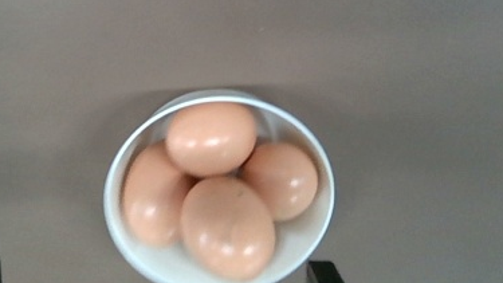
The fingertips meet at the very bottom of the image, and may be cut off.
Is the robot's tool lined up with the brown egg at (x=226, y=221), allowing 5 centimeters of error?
yes
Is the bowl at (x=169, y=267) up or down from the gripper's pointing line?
down
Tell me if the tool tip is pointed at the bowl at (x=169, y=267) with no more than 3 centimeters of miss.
no
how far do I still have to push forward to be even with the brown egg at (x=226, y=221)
7.8 centimeters
